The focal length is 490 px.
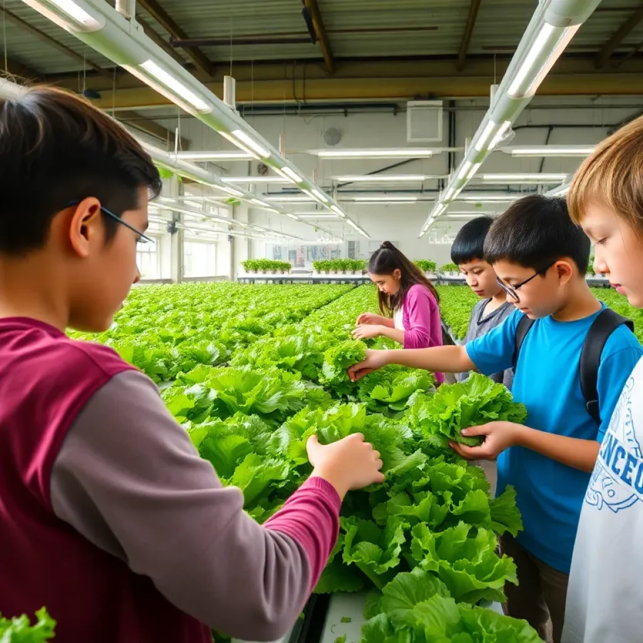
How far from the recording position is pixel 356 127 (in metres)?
17.8

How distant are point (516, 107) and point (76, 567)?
5.14 meters

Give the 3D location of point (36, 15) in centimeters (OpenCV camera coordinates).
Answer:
(-490, -526, 851)

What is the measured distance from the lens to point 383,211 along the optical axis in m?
25.3

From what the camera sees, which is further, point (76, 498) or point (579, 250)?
point (579, 250)

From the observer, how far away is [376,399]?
255 centimetres

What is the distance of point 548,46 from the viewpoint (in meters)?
3.22

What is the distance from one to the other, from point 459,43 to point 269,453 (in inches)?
418

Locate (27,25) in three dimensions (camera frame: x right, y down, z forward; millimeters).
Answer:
(-5186, -5231, 8742)

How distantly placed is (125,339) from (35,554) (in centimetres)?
399

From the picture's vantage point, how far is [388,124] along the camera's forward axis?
1773 centimetres

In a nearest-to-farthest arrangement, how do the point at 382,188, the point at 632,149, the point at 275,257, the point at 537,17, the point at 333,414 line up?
the point at 632,149, the point at 333,414, the point at 537,17, the point at 382,188, the point at 275,257

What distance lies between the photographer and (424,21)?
8.95m

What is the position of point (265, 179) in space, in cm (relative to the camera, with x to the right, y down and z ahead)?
(-117, -297, 1034)

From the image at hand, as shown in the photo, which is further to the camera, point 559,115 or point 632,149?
point 559,115

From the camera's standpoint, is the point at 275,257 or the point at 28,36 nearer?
the point at 28,36

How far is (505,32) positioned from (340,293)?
666 centimetres

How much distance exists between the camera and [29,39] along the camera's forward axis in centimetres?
965

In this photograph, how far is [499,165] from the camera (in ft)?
66.0

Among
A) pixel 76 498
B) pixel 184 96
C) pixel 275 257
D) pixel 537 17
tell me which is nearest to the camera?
pixel 76 498

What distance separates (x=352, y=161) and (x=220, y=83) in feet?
33.9

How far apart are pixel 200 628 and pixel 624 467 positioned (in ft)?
3.41

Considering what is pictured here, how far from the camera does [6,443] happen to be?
1.91ft
